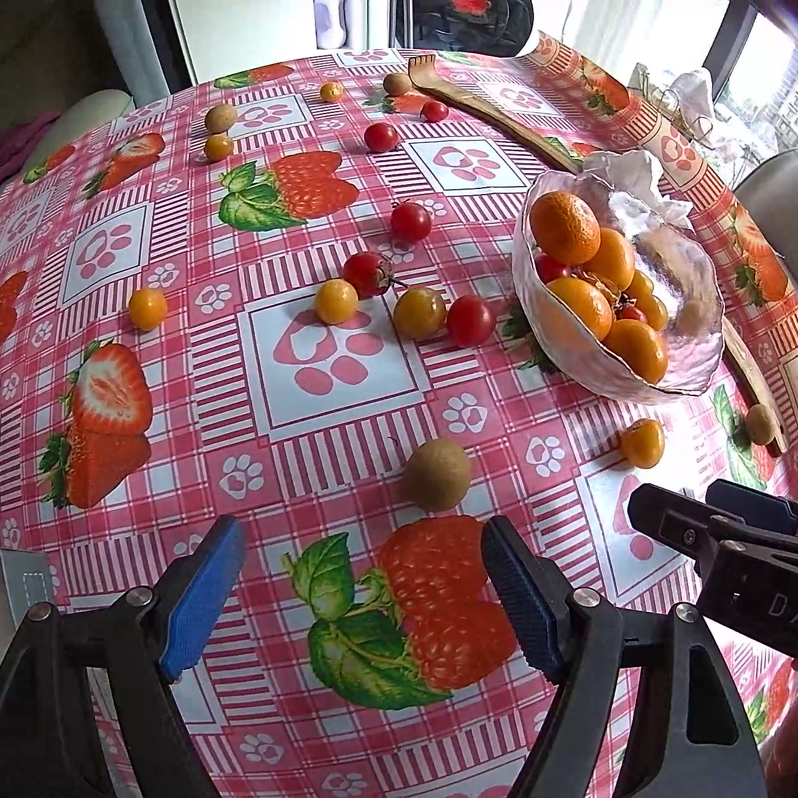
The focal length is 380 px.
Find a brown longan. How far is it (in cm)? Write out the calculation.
Pixel: (437, 474)
Edges: (421, 509), (455, 441)
Size in pixels = sqrt((455 - 421)**2 + (509 - 441)**2) = 76 px
True size ~ 2.7 cm
Distance = focal length * true size / size in pixels = 380 * 2.7 / 76 = 13.5 cm
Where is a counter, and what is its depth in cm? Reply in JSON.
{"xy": [261, 491], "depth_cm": 14.9}
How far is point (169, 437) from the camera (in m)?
0.15
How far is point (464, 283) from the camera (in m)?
0.18
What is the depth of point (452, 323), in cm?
15.8
